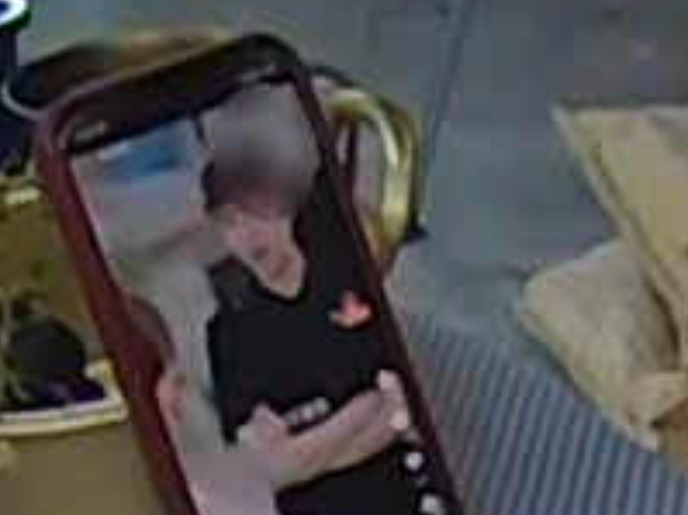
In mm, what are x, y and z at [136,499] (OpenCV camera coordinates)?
(-54, 63, 517)

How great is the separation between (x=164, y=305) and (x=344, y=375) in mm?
53

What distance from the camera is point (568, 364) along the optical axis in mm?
2353

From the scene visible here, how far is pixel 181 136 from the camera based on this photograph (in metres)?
0.505

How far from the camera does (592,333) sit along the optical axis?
2.247 m

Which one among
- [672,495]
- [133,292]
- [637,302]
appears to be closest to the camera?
[133,292]

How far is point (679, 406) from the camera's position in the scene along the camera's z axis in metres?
2.049

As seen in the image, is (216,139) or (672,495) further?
(672,495)

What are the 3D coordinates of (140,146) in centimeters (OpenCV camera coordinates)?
(-5.1, -2.7, 49.5)

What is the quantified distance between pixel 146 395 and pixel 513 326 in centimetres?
212.0

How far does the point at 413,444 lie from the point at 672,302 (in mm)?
1639

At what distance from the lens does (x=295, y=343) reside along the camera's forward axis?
0.513 meters

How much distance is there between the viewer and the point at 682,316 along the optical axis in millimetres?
2130

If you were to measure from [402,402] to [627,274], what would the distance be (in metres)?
1.691

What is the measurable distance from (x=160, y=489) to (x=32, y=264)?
82 millimetres

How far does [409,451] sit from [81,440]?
8.7 cm

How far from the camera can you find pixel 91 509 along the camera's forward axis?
1.715ft

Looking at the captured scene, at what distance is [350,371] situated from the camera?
520 mm

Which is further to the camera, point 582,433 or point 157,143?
point 582,433

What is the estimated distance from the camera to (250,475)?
502 millimetres

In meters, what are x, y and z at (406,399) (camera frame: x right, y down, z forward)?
(0.016, 0.037, 0.527)

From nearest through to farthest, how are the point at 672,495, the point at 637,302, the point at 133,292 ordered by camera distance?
the point at 133,292
the point at 672,495
the point at 637,302

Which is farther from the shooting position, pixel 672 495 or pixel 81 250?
pixel 672 495
